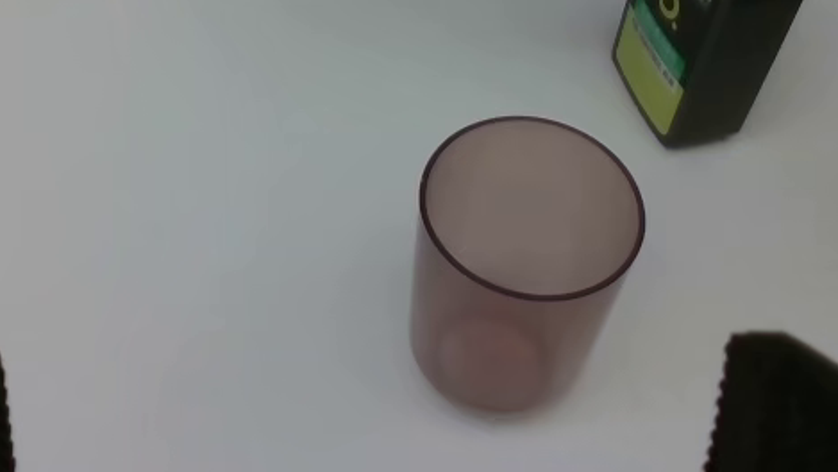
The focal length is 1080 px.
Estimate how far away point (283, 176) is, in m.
0.448
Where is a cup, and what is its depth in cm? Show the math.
Pixel: (531, 211)
Opposite edges: (517, 409), (538, 119)
Size in pixels = √((538 - 517)² + (409 - 119)²) = 291 px
Physical size ≈ 9.9 cm
Distance from the camera = focal length · physical size / size in pixels = 1080 · 9.9 / 291 = 36.7 cm
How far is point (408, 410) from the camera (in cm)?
38.1
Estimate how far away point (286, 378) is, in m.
0.388
